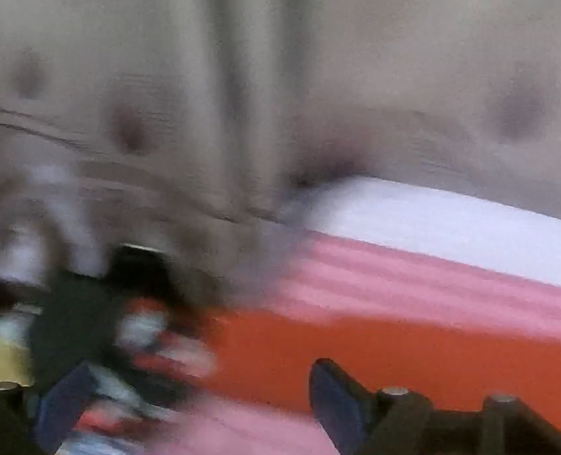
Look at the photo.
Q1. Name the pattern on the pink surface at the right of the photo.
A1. Stripes

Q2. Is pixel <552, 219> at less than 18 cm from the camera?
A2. No.

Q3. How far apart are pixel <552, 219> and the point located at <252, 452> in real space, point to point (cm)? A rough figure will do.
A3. Approx. 34 cm.

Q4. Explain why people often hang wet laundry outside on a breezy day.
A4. Moving air carries moisture away, so the laundry dries faster.

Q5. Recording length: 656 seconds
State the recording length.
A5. 656 seconds

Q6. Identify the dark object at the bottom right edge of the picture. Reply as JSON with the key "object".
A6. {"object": "gripper"}

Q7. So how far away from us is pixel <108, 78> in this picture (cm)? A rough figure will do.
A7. Approx. 52 cm.

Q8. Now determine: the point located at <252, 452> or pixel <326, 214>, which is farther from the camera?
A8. Pixel <326, 214>.

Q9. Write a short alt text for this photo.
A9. Blurry view of colourful fabrics and a gripper

